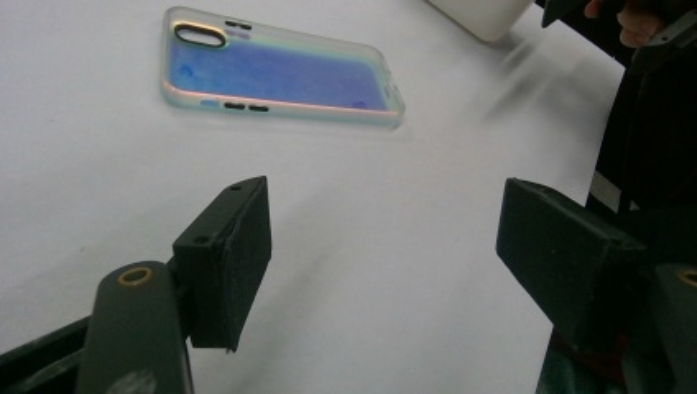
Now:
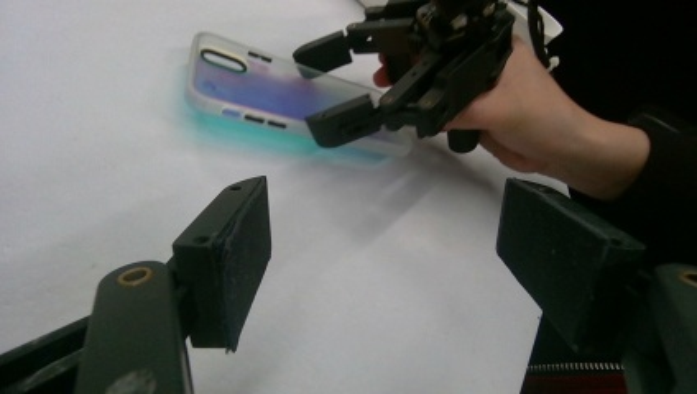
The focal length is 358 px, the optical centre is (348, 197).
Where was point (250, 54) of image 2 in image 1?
[228, 24]
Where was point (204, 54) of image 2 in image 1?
[179, 32]
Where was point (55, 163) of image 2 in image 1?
[29, 158]
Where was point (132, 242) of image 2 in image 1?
[116, 231]
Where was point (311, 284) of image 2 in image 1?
[311, 259]
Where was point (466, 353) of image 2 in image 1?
[484, 317]
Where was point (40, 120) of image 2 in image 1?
[10, 115]
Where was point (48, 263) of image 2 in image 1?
[30, 261]
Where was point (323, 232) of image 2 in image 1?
[320, 203]
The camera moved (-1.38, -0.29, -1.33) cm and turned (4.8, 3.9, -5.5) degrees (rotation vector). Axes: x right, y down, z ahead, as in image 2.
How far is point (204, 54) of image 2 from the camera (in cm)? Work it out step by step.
In image 1: (179, 32)
Lens distortion: small
Corrected for the turn = (179, 32) rotated by (-4.8, -3.9, 5.5) degrees = (170, 46)
Shift in x = 170 - 204 = -34 px
Pixels from centre = 170 - 348 = -178 px
Depth = (focal length · move right - pixels from centre · move ahead) / shift = (358 · (-1.38) - (-178) · (-1.33)) / (-34) = (-494.04 - 236.74) / (-34) = -730.78 / (-34) = 21.5 cm
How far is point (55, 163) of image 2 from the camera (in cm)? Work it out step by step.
In image 1: (29, 158)
Lens distortion: small
Corrected for the turn = (29, 158) rotated by (-4.8, -3.9, 5.5) degrees = (-10, 153)
Shift in x = -10 - 55 = -65 px
Pixels from centre = -10 - 348 = -358 px
Depth = (focal length · move right - pixels from centre · move ahead) / shift = (358 · (-1.38) - (-358) · (-1.33)) / (-65) = (-494.04 - 476.14) / (-65) = -970.18 / (-65) = 14.9 cm
